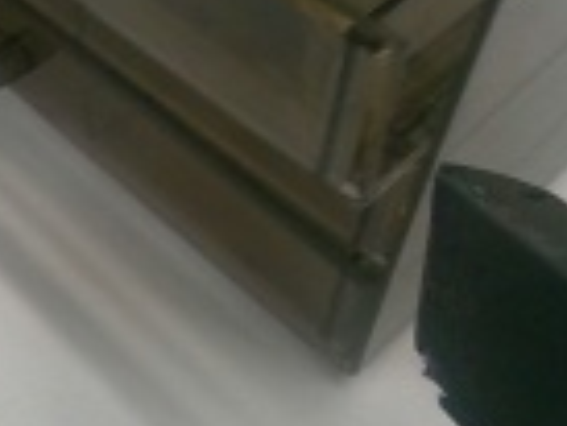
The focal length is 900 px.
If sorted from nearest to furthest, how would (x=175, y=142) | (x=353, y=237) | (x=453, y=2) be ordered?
1. (x=453, y=2)
2. (x=353, y=237)
3. (x=175, y=142)

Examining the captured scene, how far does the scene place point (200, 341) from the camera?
0.623ft

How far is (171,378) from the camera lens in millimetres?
184

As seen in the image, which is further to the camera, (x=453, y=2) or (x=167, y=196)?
(x=167, y=196)

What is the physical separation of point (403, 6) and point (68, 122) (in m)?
0.120

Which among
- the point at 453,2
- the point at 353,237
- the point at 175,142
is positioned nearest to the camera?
the point at 453,2

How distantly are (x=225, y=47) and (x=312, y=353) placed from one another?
83 millimetres

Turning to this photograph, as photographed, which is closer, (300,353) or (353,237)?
(353,237)

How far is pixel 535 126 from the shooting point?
0.549 feet

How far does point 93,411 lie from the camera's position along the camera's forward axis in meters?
0.179

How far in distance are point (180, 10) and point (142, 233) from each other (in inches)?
3.26

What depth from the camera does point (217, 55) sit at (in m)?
0.130

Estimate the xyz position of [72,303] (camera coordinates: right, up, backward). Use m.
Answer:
(-0.046, -0.020, -0.192)

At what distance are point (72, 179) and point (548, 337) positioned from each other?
0.147 m

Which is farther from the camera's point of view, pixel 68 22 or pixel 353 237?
pixel 68 22

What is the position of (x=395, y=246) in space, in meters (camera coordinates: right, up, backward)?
(0.017, -0.005, -0.151)

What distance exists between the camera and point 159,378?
0.184 m

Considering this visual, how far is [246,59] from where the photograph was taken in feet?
0.412

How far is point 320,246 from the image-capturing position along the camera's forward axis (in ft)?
0.543

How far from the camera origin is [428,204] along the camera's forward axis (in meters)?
0.146

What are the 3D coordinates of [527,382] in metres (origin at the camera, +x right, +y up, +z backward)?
(0.021, -0.015, -0.087)

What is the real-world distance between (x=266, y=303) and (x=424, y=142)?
2.89 inches

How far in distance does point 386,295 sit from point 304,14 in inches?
2.54
